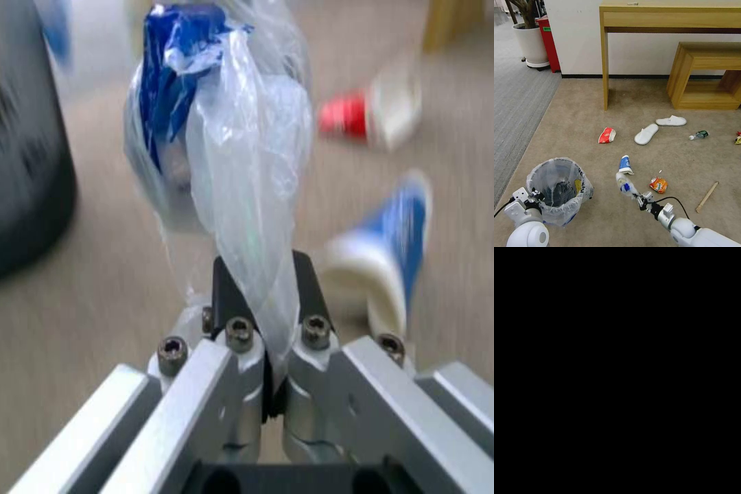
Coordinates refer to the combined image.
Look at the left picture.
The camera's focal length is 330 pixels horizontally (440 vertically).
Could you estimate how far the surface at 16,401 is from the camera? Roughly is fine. around 24cm
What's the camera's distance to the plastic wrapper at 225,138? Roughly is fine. around 10cm
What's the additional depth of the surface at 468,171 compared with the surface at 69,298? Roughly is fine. around 10cm
